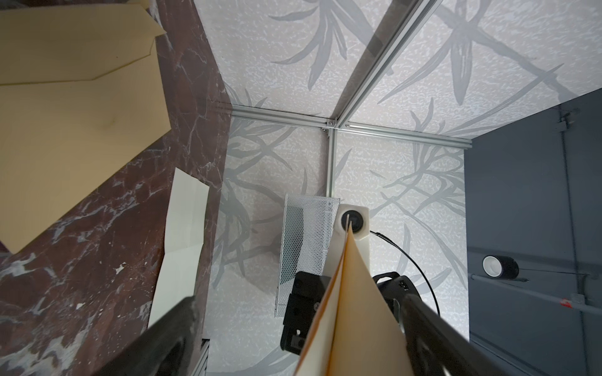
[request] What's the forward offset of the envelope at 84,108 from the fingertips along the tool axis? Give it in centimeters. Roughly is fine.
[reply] ~13 centimetres.
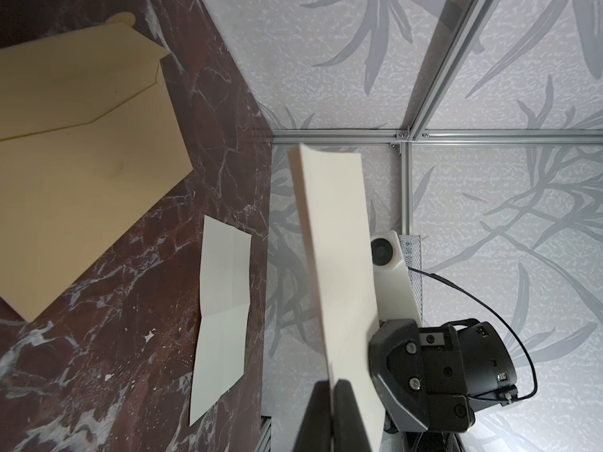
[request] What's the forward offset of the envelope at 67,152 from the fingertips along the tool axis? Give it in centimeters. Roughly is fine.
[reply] ~13 centimetres.
